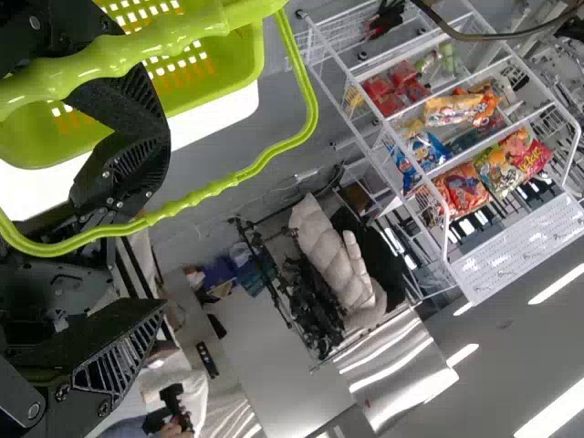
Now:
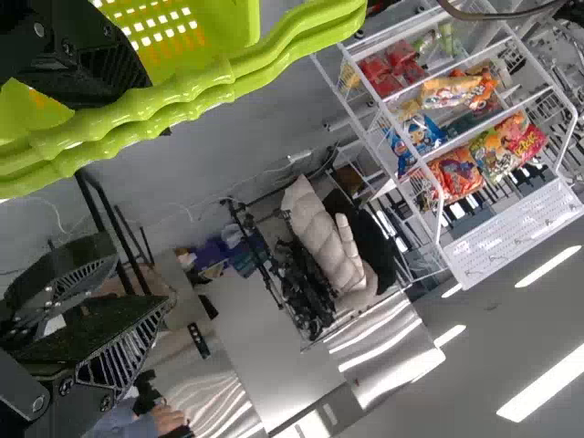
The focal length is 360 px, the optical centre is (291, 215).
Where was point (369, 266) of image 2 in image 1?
[378, 284]
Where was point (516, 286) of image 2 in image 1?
[529, 303]
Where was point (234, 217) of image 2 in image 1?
[243, 236]
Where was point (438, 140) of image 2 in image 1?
[442, 156]
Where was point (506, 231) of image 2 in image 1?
[514, 246]
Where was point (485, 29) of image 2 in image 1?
[486, 49]
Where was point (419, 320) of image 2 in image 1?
[430, 339]
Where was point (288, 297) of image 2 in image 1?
[297, 315]
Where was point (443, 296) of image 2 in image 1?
[454, 314]
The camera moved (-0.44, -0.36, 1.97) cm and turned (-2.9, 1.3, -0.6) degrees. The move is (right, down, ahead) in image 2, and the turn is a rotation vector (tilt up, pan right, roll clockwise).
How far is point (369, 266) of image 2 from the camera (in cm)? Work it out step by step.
Same point in image 1: (378, 284)
Lens distortion: small
With the camera's turn undone = (378, 284) rotated by (2.9, -1.3, 0.6) degrees = (368, 266)
Shift in x = 368 − 369 = -1 px, too small to triangulate
Estimated depth ≈ 333.5 cm
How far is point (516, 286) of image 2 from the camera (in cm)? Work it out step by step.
Same point in image 1: (529, 303)
Lens distortion: small
With the camera's turn undone = (529, 303) rotated by (2.9, -1.3, 0.6) degrees = (514, 285)
Shift in x = 514 − 516 = -2 px, too small to triangulate
Estimated depth ≈ 553.7 cm
